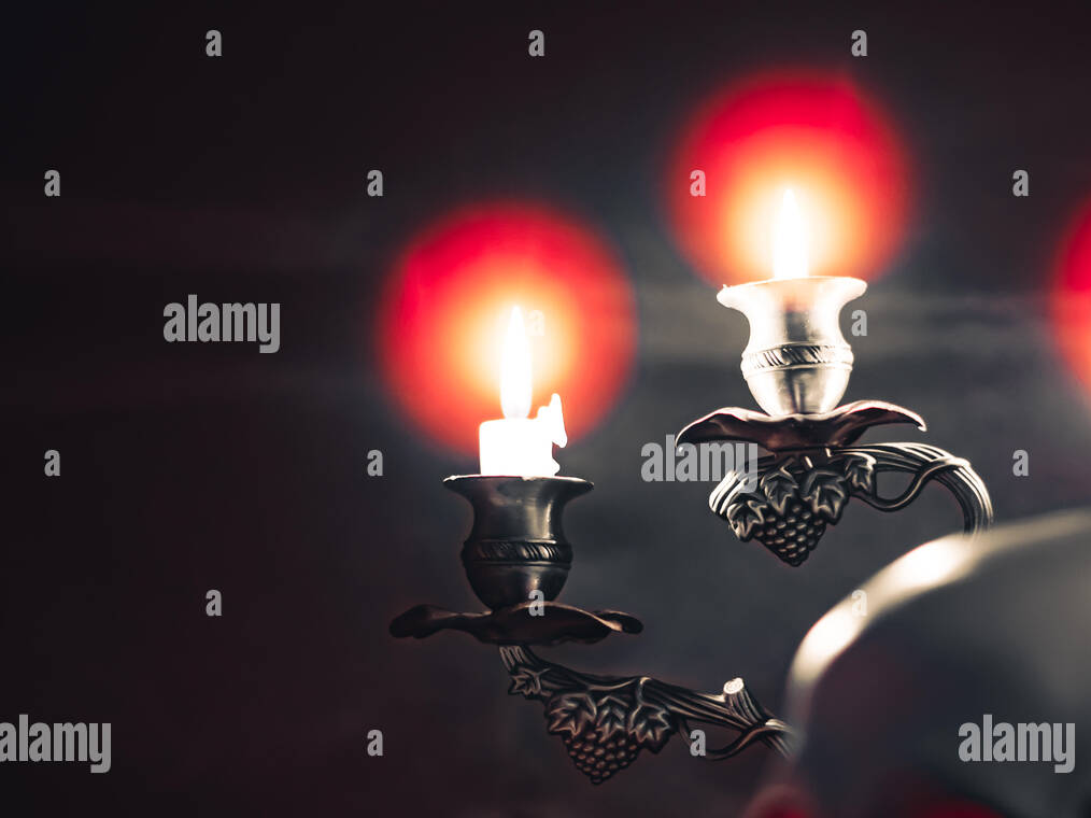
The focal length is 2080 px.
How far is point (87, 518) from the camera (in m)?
0.77
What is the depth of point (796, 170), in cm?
75.9
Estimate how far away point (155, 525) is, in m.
0.76
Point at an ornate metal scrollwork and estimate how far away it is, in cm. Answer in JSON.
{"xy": [635, 714], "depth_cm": 57.1}
